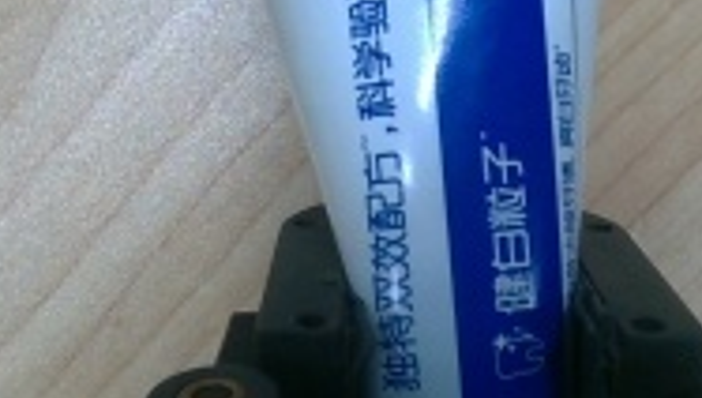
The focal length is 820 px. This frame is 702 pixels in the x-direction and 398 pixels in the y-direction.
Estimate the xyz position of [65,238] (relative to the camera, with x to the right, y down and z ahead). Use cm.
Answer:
(-3.9, 0.6, 11.5)

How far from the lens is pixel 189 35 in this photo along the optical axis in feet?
0.371

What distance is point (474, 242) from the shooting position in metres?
0.081

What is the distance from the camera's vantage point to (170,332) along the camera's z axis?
0.380ft

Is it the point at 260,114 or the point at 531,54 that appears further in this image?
the point at 260,114

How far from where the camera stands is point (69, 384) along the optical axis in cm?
11.6

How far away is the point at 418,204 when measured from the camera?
0.081 meters

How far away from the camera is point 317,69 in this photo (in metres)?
0.084

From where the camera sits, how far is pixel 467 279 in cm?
8.1

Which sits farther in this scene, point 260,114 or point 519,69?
point 260,114

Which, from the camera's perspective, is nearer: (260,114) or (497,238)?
(497,238)

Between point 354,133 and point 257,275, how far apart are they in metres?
0.040

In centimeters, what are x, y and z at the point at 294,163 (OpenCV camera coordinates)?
(-0.8, -0.5, 11.5)

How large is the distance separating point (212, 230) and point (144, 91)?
0.021 meters

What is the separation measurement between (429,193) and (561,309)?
1.8 centimetres

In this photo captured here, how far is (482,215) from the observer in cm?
8.1

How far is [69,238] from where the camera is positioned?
0.376 feet

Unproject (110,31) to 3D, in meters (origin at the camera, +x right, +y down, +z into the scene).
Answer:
(-0.032, -0.022, 0.113)

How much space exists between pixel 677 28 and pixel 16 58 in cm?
9.0

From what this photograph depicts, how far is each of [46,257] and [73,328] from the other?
1.1 centimetres
